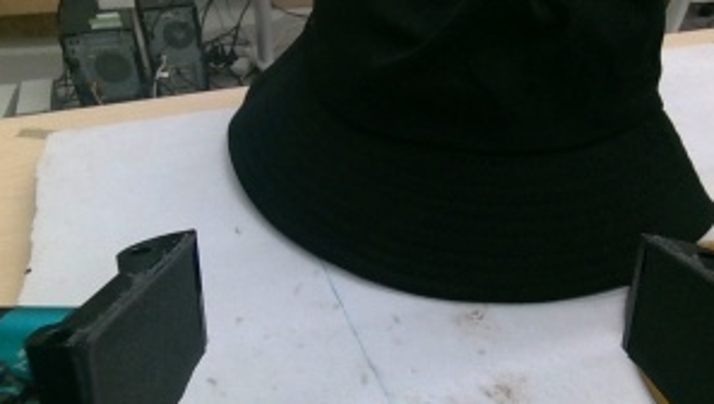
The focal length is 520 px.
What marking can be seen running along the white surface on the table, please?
A thin blue line.
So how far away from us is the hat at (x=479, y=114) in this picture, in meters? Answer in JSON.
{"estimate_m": 0.238}
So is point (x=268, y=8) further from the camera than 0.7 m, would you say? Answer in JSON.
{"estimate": true}
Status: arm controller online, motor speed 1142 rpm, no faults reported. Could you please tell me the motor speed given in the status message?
The motor speed is 1142 rpm.
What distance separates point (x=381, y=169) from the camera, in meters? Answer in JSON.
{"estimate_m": 0.255}
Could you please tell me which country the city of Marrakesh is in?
Marrakesh is in Morocco.
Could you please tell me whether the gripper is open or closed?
It is open.
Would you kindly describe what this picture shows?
A black bucket hat rests on a white sheet on a table, with two dark gripper fingers in the foreground and computer equipment and cables in the background.
